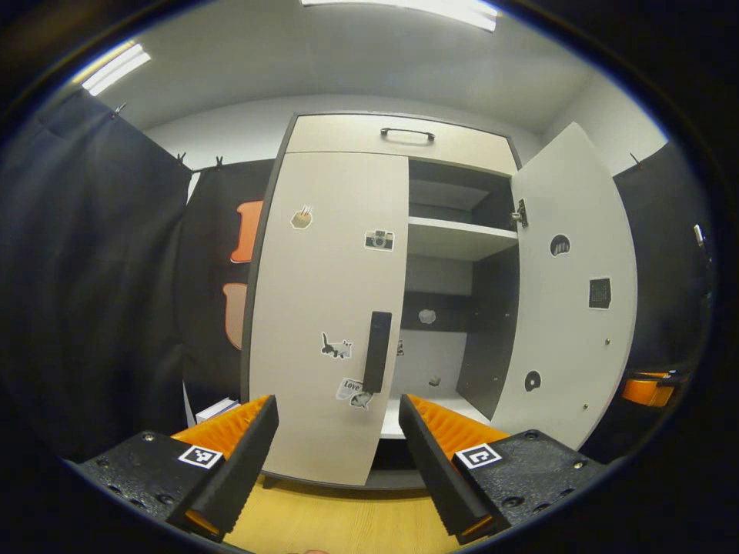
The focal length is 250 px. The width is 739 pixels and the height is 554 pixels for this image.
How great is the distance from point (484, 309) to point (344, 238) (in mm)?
436

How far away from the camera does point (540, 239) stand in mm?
355

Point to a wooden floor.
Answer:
[326,524]

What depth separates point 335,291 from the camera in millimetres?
399

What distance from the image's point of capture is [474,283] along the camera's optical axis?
694 mm

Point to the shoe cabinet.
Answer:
[389,139]

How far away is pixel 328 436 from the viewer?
1.188ft

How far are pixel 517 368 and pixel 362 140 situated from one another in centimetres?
60.0

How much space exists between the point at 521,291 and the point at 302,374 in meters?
0.442

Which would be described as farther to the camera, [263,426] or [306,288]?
[306,288]

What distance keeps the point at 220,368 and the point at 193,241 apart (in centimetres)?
67.5

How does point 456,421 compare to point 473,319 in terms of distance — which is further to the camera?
point 473,319

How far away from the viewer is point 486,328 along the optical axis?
57.9 cm

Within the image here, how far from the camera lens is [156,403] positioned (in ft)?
2.091

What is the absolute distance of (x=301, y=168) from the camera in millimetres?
437

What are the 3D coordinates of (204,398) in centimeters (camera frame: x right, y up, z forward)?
(-76.4, -66.1, 84.0)

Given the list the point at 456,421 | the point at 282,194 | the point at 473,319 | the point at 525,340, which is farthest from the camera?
the point at 473,319

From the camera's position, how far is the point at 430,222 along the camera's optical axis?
1.446ft

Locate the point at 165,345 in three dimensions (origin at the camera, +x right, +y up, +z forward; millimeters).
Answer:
(-893, -346, 773)
